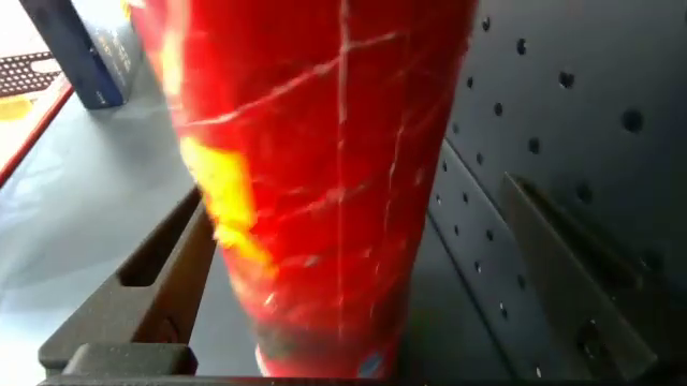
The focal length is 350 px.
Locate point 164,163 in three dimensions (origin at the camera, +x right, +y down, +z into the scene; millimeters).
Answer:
(-157, -27, 304)

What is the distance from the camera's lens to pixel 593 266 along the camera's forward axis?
0.082 meters

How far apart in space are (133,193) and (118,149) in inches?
2.85

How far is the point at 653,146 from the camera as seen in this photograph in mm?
89

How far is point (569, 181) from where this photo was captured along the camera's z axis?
0.378 feet

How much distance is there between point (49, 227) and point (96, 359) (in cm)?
25.3

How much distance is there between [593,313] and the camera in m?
0.077

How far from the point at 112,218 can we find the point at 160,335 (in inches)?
8.82

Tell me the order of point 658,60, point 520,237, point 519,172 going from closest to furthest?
point 658,60, point 520,237, point 519,172

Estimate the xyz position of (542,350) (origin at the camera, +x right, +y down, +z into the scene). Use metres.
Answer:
(0.078, 0.061, 0.136)

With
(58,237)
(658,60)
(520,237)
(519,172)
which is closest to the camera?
(658,60)

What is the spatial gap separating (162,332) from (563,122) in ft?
0.430

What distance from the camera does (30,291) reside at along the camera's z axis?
0.688 feet

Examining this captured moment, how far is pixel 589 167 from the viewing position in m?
0.107

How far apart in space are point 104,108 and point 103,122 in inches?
1.14

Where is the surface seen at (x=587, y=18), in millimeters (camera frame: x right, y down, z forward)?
(71, -52, 101)

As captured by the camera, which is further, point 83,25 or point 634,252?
point 83,25

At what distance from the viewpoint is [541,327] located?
0.442 ft

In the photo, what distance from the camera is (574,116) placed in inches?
4.34

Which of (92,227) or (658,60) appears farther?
(92,227)

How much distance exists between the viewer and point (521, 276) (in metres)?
0.143

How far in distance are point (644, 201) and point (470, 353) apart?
0.361 feet
